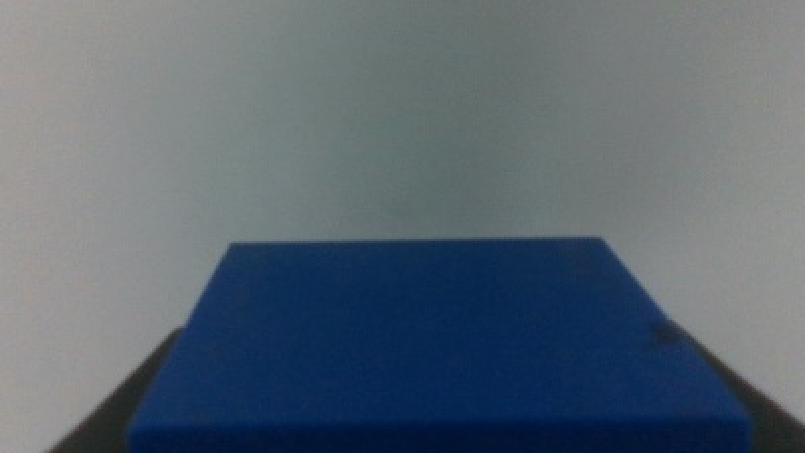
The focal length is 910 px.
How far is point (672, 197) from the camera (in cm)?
17.5
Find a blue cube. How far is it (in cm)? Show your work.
Location: (439, 387)
Endpoints: (154, 382), (723, 382)
Apparent size = 723 - 154 = 569 px
True size ≈ 5.9 cm
Depth = focal length · true size / apparent size = 910 · 5.9 / 569 = 9.4 cm
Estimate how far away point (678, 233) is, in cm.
17.6
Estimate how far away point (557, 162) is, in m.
0.173
